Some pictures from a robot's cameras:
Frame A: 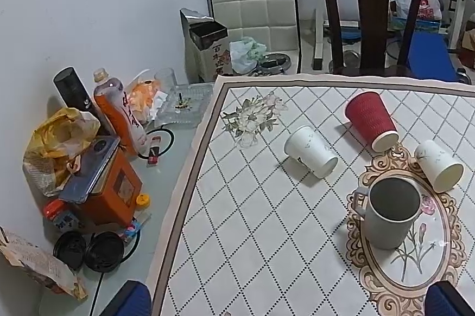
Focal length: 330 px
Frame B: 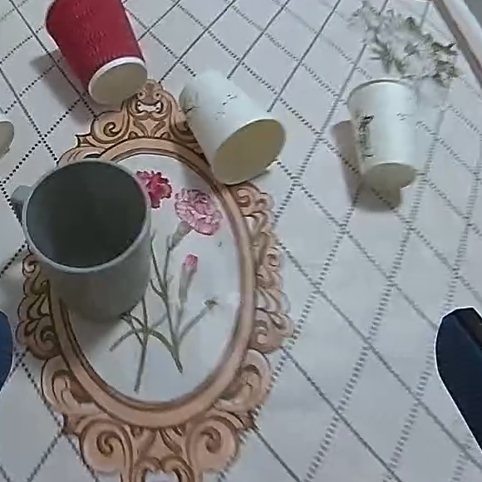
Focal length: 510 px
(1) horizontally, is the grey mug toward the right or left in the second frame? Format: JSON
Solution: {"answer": "left"}
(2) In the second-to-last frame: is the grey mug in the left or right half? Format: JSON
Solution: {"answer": "right"}
